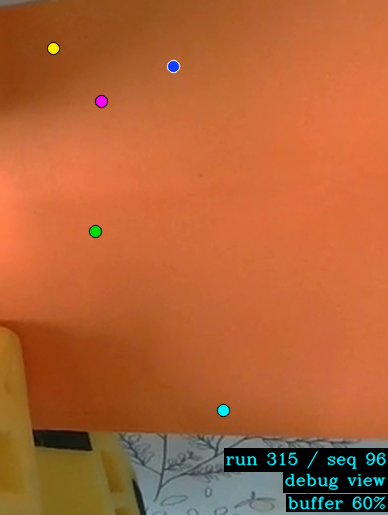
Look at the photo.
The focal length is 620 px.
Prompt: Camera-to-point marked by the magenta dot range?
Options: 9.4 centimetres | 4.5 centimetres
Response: 9.4 centimetres

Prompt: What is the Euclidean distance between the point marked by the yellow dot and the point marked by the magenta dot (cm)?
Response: 1.1 centimetres.

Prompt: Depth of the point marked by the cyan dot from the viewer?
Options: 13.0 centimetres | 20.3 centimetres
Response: 13.0 centimetres

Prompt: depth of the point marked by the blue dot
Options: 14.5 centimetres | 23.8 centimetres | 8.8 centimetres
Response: 8.8 centimetres

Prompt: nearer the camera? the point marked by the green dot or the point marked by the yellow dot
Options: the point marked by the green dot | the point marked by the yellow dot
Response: the point marked by the yellow dot

